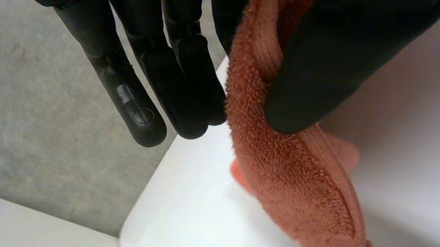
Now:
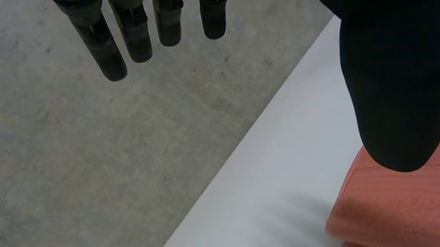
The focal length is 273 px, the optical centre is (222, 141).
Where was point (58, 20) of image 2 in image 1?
out of view
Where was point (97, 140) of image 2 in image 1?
[81, 77]
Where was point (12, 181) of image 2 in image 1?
[3, 122]
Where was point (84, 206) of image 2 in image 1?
[79, 140]
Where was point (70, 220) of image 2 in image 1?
[68, 153]
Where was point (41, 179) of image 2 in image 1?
[33, 118]
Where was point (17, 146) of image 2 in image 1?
[0, 87]
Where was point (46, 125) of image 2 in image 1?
[26, 64]
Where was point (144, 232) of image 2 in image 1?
[137, 158]
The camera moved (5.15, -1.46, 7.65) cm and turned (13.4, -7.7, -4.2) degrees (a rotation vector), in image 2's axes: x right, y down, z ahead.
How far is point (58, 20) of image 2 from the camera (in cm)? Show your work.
In image 1: out of view, so can't triangulate
Estimated depth ≈ 60.7 cm
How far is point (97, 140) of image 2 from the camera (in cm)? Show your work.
In image 1: (81, 77)
Lens distortion: small
Corrected for the turn = (81, 77) rotated by (-13.4, 7.7, 4.2) degrees = (130, 136)
Shift in x = 130 - 97 = 33 px
Pixels from centre = 130 - 222 = -92 px
Depth = (focal length · move right - pixels from centre · move ahead) / shift = (273 · 5.15 - (-92) · 7.65) / 33 = (1405.95 - (-703.8)) / 33 = 2109.75 / 33 = 63.9 cm
